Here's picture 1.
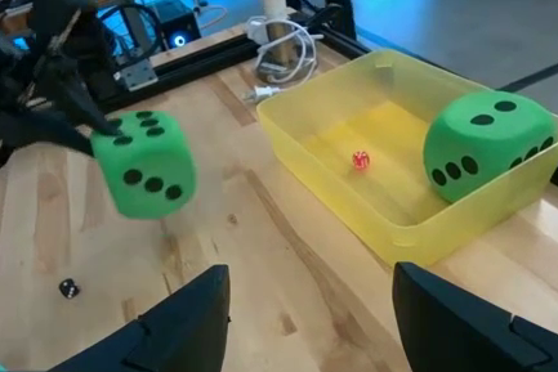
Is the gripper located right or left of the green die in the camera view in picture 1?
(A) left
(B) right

(A) left

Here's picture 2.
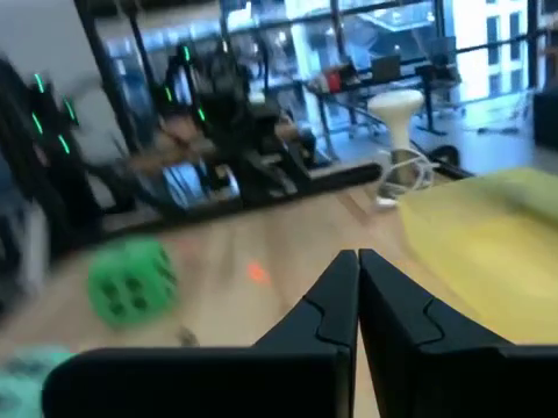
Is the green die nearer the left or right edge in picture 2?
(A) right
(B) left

(B) left

